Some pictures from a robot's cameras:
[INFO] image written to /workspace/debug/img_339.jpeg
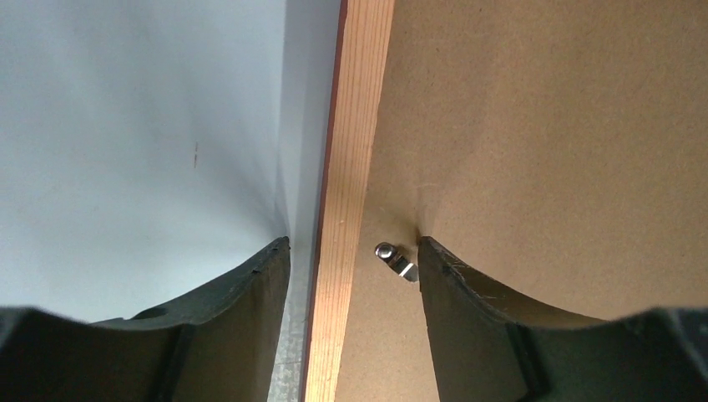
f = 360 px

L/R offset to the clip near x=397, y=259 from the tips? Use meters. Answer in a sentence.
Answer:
That's 0.020 meters to the right.
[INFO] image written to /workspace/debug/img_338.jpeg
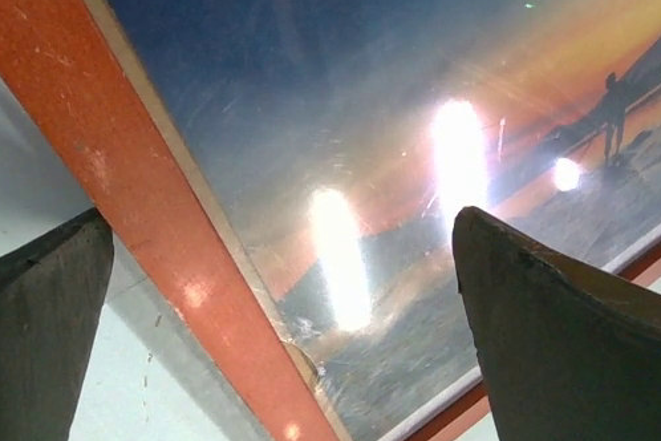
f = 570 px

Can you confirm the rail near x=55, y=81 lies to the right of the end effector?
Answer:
No
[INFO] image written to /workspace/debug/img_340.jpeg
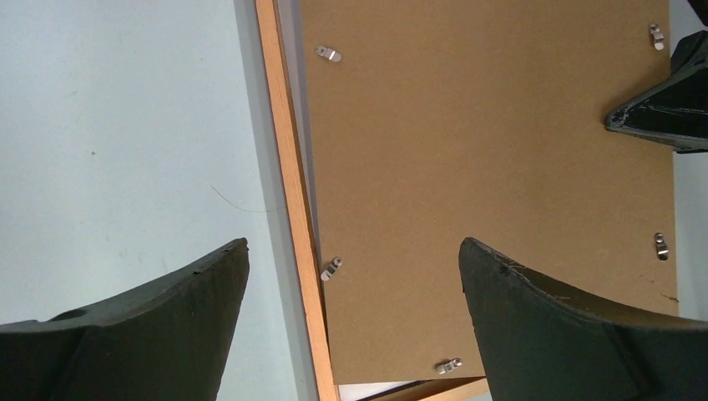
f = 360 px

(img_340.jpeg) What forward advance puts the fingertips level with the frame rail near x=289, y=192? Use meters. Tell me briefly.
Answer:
Estimated 0.128 meters.
